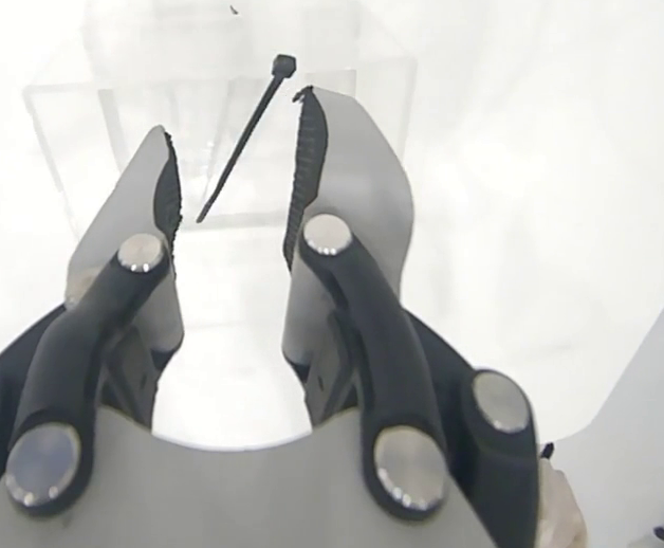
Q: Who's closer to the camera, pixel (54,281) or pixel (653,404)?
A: pixel (54,281)
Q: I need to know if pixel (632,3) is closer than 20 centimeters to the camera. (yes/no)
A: yes
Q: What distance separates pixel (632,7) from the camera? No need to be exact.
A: 14 centimeters
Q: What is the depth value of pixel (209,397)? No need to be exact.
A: 29 centimeters
